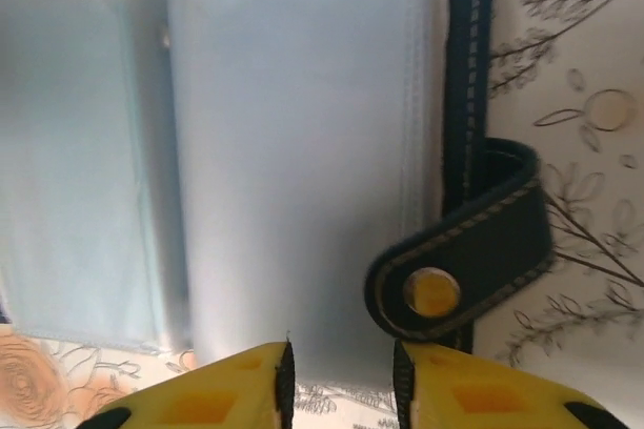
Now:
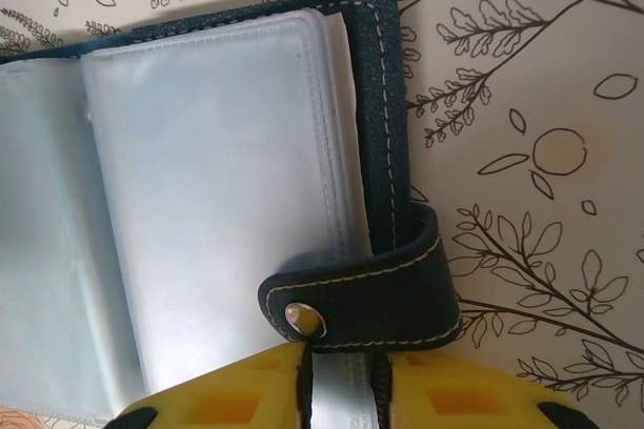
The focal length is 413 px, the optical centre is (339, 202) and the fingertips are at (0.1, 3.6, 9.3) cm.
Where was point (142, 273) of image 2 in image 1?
[201, 199]
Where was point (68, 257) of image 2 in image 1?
[135, 178]
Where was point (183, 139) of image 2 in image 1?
[267, 66]
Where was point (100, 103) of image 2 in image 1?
[185, 27]
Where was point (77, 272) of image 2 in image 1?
[141, 194]
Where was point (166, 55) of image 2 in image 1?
out of view
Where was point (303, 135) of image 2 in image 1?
[391, 70]
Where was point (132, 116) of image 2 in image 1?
[214, 40]
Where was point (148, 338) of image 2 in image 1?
[198, 270]
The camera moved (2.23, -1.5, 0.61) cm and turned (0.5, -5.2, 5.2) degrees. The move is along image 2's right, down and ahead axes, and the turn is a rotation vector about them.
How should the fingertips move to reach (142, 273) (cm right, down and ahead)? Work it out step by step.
Same point in image 1: (201, 199)
Lens distortion: small
With the camera's turn undone = (201, 199) rotated by (-0.5, 5.2, -5.2) degrees = (242, 213)
Parallax in x = 242 - 142 = 100 px
Pixels from centre = 242 - 339 = -97 px
Depth = (focal length * move right - pixels from centre * move ahead) / parallax = (413 * 2.23 - (-97) * 0.61) / 100 = (920.99 - (-59.17)) / 100 = 980.16 / 100 = 9.8 cm
Right of the camera = (x - centre x) * depth / focal length = (142 - 339) * 9.8 / 413 = -4.7 cm
Down from the camera = (y - centre y) * depth / focal length = (273 - 202) * 9.8 / 413 = 1.7 cm
Offset = (right, down, depth) - fingertips = (-4.7, 1.7, 9.8) - (0.1, 3.6, 9.3) = (-4.8, -1.9, 0.5) cm
If I closed now, would that point be between the fingertips? maybe
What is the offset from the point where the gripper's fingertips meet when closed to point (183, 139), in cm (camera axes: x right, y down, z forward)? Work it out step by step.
Same point in image 1: (267, 66)
Lens distortion: small
With the camera's turn undone = (267, 66) rotated by (-0.5, 5.2, -5.2) degrees = (294, 77)
Parallax in x = 294 - 183 = 111 px
Pixels from centre = 294 - 339 = -45 px
Depth = (focal length * move right - pixels from centre * move ahead) / parallax = (413 * 2.23 - (-45) * 0.61) / 111 = (920.99 - (-27.45)) / 111 = 948.44 / 111 = 8.5 cm
Right of the camera = (x - centre x) * depth / focal length = (183 - 339) * 8.5 / 413 = -3.2 cm
Down from the camera = (y - centre y) * depth / focal length = (139 - 202) * 8.5 / 413 = -1.3 cm
Offset = (right, down, depth) - fingertips = (-3.2, -1.3, 8.5) - (0.1, 3.6, 9.3) = (-3.3, -4.9, -0.8) cm
If I closed now, would that point be between the fingertips? no
